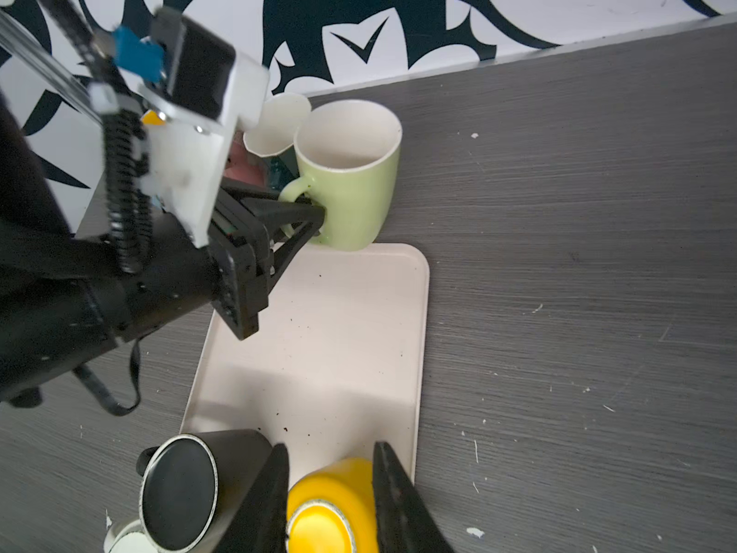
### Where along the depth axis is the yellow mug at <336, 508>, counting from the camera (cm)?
20.5 centimetres

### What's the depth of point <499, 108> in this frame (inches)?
16.1 inches

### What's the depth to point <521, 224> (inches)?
13.8 inches

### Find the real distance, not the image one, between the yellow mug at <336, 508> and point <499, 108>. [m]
0.435 metres

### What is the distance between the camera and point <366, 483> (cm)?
23.5 centimetres

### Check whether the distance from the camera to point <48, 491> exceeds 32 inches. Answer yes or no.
No

